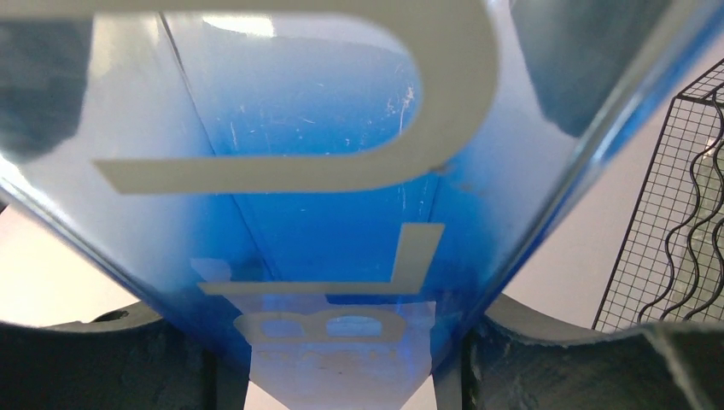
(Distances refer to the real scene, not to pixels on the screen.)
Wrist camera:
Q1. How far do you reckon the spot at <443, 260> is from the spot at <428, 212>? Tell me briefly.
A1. roughly 0.015m

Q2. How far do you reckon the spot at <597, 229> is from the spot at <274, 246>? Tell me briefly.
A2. roughly 0.614m

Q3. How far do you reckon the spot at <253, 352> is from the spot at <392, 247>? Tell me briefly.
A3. roughly 0.053m

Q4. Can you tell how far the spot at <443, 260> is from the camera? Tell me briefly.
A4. The spot at <443, 260> sits about 0.077m away.

